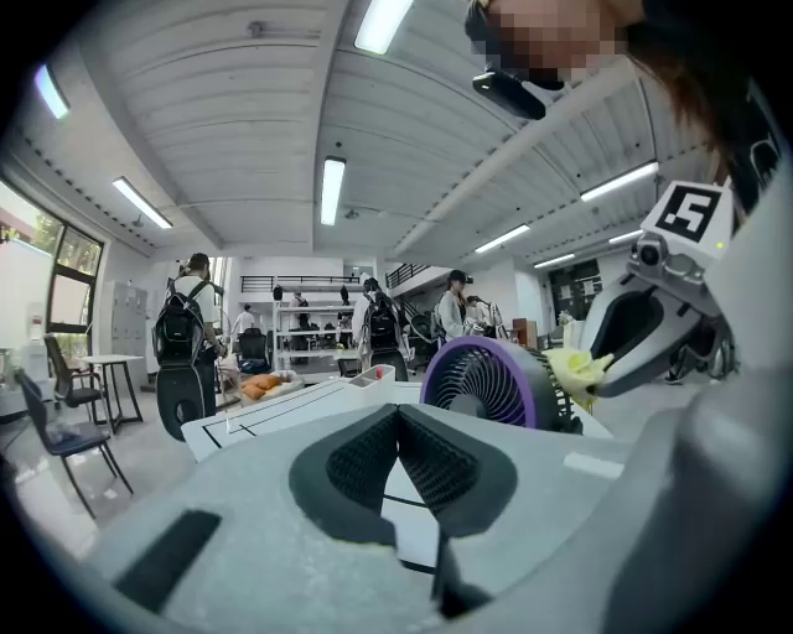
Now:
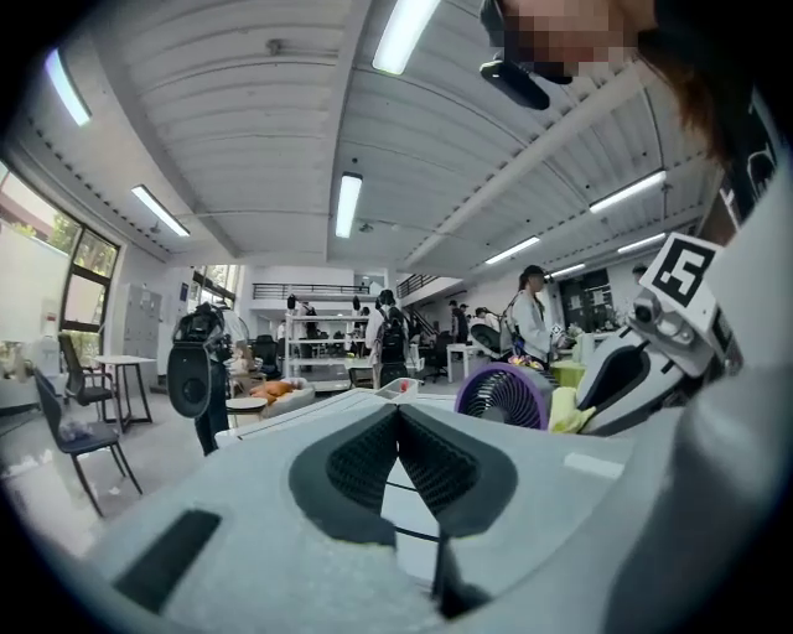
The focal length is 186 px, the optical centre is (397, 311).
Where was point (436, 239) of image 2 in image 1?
[425, 227]
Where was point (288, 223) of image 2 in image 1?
[272, 212]
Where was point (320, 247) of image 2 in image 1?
[305, 236]
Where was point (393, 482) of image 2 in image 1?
hidden
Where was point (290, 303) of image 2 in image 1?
[276, 294]
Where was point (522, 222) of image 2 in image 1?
[512, 210]
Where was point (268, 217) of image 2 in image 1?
[251, 206]
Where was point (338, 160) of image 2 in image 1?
[321, 144]
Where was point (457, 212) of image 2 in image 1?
[446, 199]
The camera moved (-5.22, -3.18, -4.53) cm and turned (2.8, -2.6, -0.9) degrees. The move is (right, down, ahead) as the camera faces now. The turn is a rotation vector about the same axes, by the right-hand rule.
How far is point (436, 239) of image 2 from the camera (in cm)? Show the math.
In image 1: (425, 227)
Lens distortion: small
Without the rotation = (425, 227) rotated by (-2.8, 2.6, 0.9) degrees = (434, 238)
Disparity in x = 434 - 436 = -2 px, too small to triangulate
Estimated depth ≈ 324.9 cm
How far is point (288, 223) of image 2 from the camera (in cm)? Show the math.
In image 1: (272, 212)
Lens distortion: too large to triangulate
Estimated depth ≈ 255.2 cm
